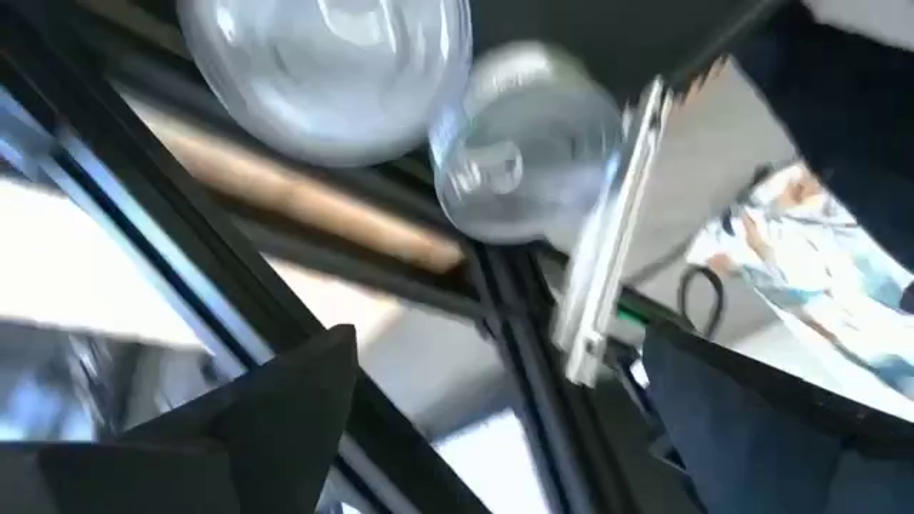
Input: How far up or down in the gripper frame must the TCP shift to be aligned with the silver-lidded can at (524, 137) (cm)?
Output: up by 3.8
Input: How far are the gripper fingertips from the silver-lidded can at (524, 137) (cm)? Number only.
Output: 11.1
